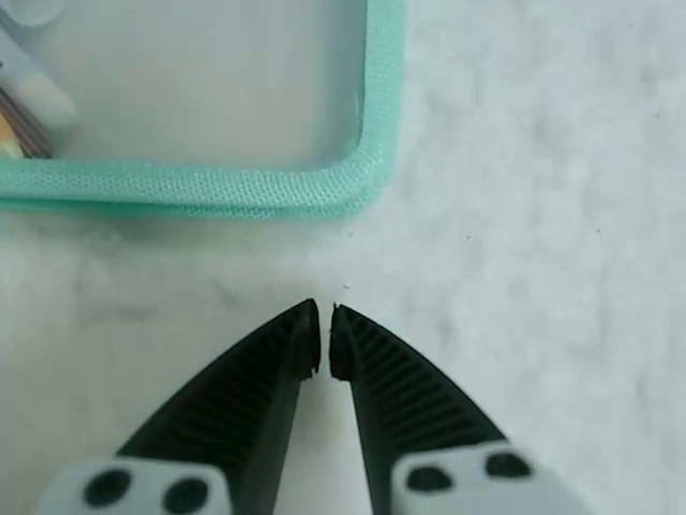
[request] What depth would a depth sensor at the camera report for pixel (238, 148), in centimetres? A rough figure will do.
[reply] 15cm
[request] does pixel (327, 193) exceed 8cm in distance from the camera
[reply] yes
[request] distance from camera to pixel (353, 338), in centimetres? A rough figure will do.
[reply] 12cm
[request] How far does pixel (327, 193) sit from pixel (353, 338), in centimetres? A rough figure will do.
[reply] 4cm
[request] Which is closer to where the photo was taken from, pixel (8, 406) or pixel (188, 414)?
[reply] pixel (188, 414)
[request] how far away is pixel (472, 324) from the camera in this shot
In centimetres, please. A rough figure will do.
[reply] 15cm
